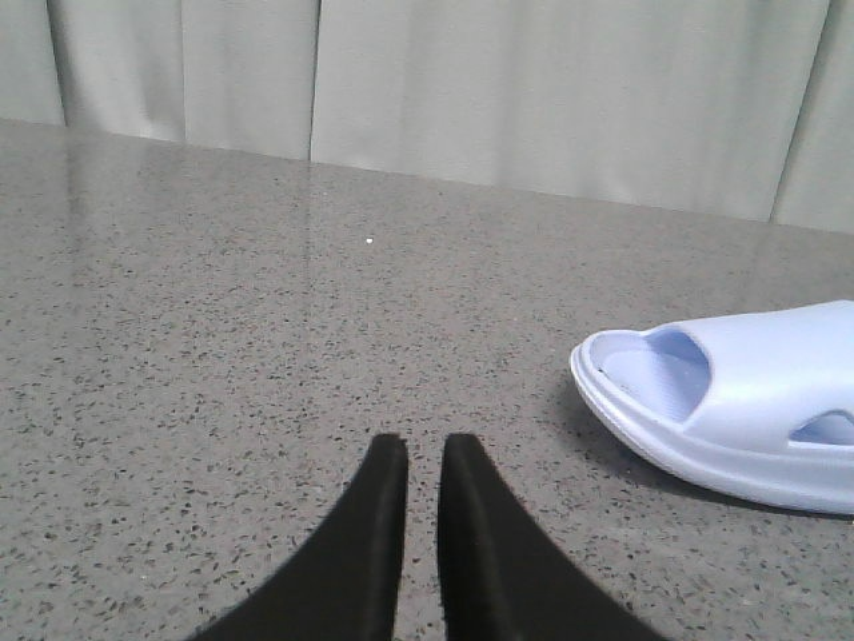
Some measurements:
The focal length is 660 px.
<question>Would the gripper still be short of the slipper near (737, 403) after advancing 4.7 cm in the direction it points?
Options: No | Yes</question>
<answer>Yes</answer>
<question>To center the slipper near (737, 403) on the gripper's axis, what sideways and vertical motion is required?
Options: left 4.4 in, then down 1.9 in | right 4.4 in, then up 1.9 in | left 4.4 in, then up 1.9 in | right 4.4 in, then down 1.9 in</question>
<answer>right 4.4 in, then down 1.9 in</answer>
